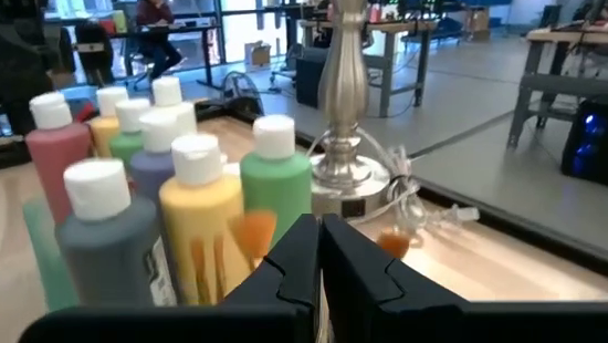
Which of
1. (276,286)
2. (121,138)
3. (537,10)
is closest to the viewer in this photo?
(276,286)

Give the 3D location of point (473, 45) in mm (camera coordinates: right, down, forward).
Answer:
(2737, -2025, 5839)

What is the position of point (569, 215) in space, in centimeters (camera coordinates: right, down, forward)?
(145.1, 23.9, 198.6)

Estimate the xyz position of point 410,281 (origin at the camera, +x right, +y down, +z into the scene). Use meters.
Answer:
(0.019, 0.020, 0.065)

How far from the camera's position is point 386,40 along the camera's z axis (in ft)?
11.08

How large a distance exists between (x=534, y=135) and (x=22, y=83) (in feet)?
11.41

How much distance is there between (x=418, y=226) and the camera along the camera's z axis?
0.40m

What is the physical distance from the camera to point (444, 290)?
0.206 ft

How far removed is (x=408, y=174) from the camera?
457 mm

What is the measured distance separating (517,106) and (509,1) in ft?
11.56

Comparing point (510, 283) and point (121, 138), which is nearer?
point (121, 138)

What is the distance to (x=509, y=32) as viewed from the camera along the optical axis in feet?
18.04

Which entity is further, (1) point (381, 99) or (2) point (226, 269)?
(1) point (381, 99)

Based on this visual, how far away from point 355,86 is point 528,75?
2788 millimetres

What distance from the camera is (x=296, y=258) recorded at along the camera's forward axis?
0.245 ft

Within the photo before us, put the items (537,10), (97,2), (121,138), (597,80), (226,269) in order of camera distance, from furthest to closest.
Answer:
(537,10) → (97,2) → (597,80) → (121,138) → (226,269)

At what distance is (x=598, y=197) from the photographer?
2150 mm

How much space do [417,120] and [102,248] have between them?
139.66 inches

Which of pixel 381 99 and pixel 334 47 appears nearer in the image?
pixel 334 47

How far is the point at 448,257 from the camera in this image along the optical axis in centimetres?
36.5

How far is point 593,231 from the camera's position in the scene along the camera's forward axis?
6.076ft

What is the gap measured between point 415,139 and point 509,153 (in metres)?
0.69

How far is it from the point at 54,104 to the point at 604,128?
2.81 metres
